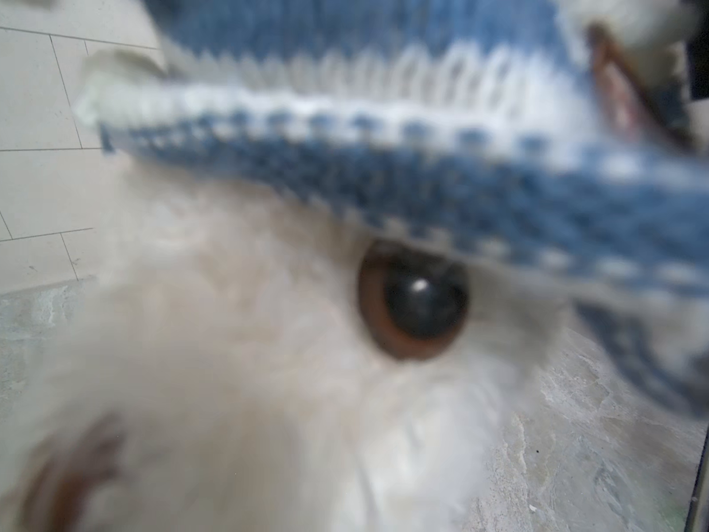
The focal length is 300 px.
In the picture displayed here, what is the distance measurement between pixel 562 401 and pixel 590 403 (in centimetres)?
4.5

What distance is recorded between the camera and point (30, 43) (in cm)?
34.1

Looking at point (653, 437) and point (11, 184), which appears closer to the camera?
point (11, 184)

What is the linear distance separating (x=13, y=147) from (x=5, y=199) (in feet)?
0.241

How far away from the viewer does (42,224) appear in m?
0.413

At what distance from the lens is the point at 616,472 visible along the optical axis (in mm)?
391

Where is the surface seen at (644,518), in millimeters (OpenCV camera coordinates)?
(308, 253, 354)

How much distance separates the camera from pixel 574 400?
472 mm

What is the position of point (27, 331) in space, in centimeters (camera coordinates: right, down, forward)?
(-45.7, 8.4, 34.8)

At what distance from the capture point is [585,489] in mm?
362

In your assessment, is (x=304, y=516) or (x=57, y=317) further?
(x=57, y=317)

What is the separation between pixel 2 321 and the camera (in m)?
0.352

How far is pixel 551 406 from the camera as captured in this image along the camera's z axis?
45.4cm

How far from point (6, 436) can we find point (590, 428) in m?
0.700

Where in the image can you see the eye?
[414, 299]

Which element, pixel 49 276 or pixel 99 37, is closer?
pixel 99 37

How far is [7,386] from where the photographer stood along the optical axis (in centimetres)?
28.6

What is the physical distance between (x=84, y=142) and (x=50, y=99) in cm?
5.9
